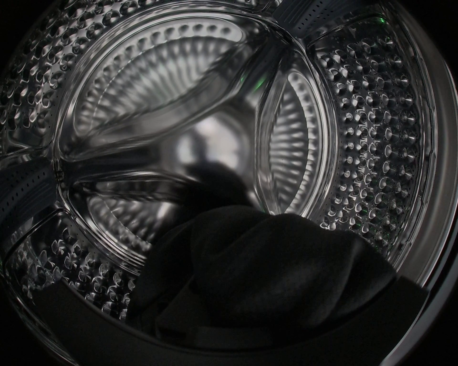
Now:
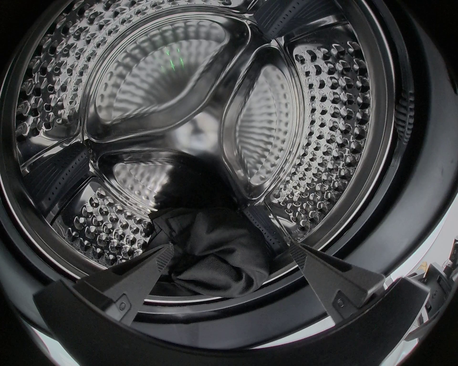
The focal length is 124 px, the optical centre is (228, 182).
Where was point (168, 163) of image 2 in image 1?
[165, 200]
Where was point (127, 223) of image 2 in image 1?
[105, 283]
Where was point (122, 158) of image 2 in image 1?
[101, 188]
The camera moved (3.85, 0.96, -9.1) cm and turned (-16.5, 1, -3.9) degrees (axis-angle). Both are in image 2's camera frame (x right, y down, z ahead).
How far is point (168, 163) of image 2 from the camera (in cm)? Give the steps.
Match in image 1: (165, 200)
Lens distortion: too large to triangulate
Estimated depth ≈ 23.9 cm
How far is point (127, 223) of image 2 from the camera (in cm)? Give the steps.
Match in image 1: (105, 283)
Lens distortion: too large to triangulate
Estimated depth ≈ 21.9 cm
